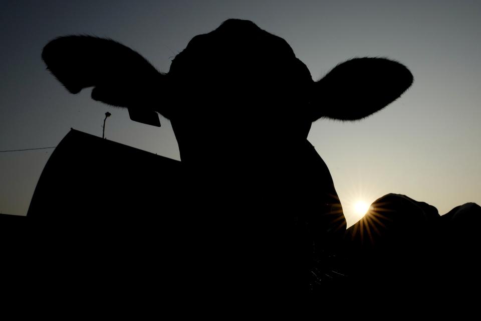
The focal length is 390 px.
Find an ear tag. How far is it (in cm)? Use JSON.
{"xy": [144, 116], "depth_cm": 65.5}
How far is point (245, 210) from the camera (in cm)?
45.5
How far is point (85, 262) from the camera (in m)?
0.44
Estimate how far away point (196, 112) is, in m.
0.53
